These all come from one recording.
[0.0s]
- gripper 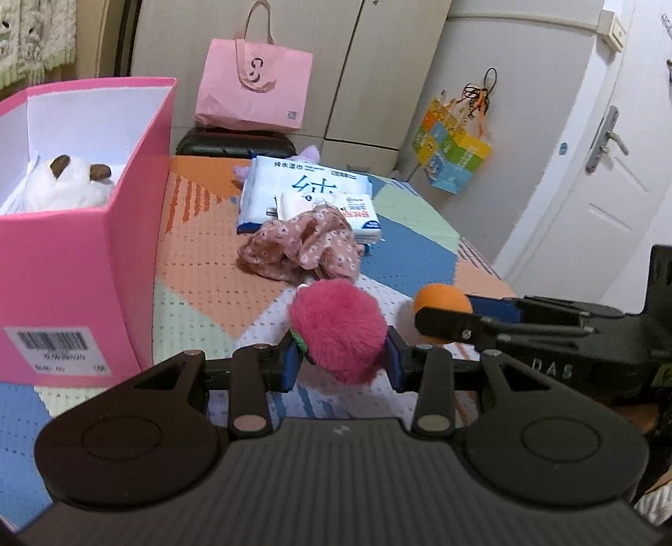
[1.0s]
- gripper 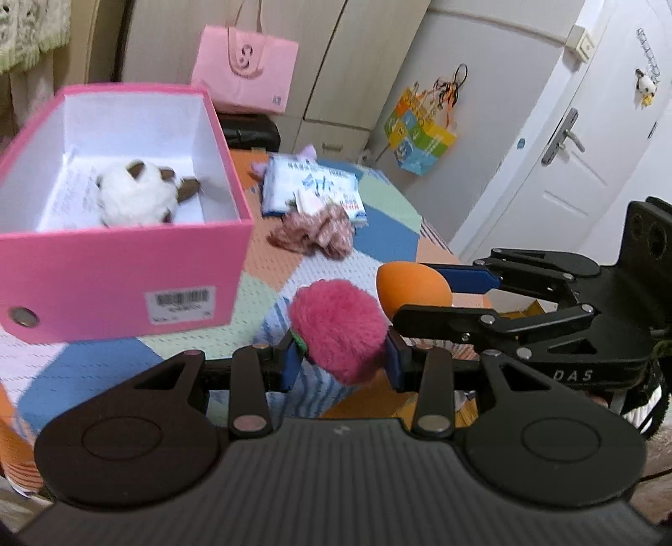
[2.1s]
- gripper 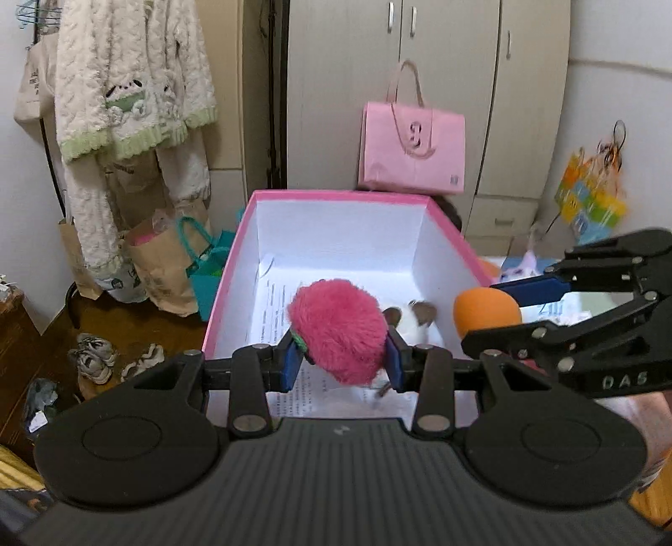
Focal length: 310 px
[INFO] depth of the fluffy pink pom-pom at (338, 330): 120 mm.
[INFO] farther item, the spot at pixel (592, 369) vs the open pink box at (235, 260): The open pink box at (235, 260).
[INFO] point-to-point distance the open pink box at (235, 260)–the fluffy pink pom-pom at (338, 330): 149 mm.
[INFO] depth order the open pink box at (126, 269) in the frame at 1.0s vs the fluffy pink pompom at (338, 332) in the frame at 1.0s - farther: The open pink box.
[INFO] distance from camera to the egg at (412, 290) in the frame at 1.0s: 173 mm.
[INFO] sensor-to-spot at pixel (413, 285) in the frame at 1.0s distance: 175 mm.
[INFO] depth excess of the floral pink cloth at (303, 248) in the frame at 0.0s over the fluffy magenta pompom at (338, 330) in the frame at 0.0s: 80 mm.
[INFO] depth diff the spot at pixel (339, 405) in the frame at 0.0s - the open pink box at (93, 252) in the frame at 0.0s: 87 mm.
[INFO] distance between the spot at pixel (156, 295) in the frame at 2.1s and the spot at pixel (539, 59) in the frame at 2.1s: 1593 mm.
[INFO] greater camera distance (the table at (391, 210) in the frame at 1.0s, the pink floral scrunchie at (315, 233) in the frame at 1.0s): The table.
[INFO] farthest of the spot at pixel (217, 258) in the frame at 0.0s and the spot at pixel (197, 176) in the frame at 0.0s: The spot at pixel (197, 176) in the frame at 0.0s.
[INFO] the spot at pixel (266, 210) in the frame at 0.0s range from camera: 265 mm.
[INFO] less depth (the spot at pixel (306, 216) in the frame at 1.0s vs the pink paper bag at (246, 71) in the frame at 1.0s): The spot at pixel (306, 216) in the frame at 1.0s.
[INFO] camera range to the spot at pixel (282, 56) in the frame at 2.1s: 802 mm.
